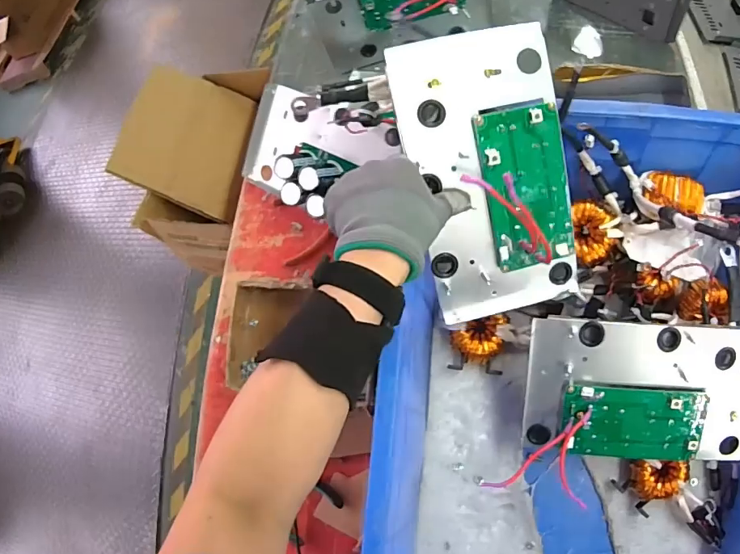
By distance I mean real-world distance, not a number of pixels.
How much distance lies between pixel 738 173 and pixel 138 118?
1.119 m

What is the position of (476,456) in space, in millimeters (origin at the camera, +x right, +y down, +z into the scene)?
(122, 212, 546)

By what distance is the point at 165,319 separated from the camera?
164.1cm

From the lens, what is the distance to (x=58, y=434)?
62.73 inches

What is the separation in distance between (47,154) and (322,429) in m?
2.492

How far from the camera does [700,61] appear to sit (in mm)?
648

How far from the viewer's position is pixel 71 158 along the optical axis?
2.031 m

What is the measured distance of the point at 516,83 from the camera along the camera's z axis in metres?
0.409

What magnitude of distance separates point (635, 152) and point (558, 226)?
0.143 meters

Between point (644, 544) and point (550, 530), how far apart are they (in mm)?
121

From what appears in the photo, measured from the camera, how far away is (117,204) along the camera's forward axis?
186.7 cm

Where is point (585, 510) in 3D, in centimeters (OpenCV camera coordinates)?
(24.8, 27.8, 49.5)

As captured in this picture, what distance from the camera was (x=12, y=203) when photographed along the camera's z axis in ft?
6.493

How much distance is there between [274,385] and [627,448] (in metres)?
0.370

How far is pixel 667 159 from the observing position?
493 millimetres

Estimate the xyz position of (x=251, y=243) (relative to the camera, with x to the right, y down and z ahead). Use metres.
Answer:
(-0.174, -0.048, 0.712)

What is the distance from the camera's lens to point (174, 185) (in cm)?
98.5
